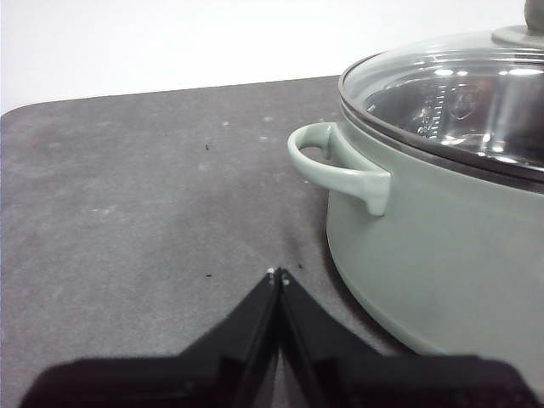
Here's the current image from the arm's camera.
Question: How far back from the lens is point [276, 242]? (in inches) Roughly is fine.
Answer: ~13 in

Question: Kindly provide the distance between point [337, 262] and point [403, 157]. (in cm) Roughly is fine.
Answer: ~11 cm

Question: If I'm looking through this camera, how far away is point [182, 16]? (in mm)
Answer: ~668 mm

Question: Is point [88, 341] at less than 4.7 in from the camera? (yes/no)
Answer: No

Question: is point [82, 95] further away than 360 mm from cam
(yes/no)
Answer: Yes

